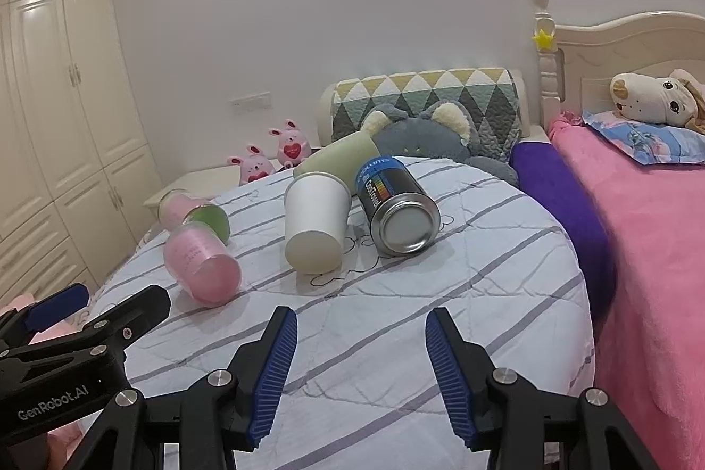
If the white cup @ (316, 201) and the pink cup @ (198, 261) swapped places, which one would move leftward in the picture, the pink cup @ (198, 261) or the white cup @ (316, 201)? The white cup
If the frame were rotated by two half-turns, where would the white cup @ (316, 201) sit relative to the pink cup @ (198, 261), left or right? Right
